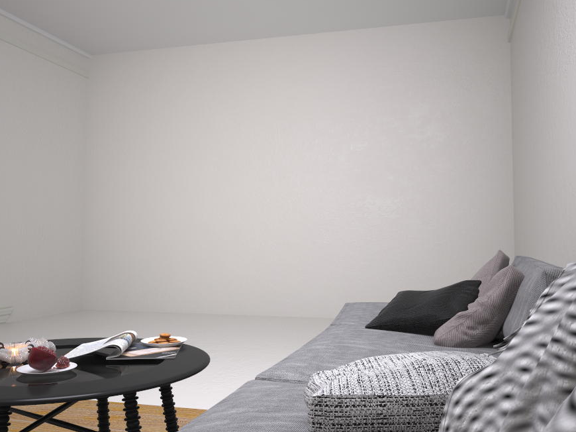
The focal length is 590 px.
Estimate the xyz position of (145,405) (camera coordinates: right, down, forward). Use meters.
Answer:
(-0.72, 0.95, 2.98)

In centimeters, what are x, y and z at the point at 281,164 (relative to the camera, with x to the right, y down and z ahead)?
(-7, -59, 672)

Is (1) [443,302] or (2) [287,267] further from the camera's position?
(2) [287,267]

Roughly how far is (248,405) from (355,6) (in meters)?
5.27

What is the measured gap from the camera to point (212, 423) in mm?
1224

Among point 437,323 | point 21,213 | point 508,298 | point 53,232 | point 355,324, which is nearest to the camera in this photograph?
point 508,298

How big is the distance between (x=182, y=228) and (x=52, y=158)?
1.69 metres

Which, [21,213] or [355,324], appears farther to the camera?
[21,213]

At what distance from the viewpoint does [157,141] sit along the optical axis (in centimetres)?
717

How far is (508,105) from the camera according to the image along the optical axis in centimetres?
606

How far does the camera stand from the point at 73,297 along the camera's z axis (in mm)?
7181

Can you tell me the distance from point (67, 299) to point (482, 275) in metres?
5.74

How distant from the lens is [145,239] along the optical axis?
715 cm

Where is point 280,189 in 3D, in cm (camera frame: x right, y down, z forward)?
(-9, -31, 671)

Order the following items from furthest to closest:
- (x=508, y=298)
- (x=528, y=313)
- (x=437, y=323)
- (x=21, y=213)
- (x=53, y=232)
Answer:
(x=53, y=232) → (x=21, y=213) → (x=437, y=323) → (x=508, y=298) → (x=528, y=313)

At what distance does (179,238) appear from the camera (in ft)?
23.1

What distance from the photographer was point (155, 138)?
283 inches

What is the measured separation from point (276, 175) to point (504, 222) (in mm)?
2519

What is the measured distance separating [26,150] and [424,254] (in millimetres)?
4445

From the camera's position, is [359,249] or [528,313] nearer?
[528,313]

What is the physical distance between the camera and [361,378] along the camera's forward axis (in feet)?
3.05

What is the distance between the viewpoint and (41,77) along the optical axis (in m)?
6.65

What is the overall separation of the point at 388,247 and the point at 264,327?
1.62m
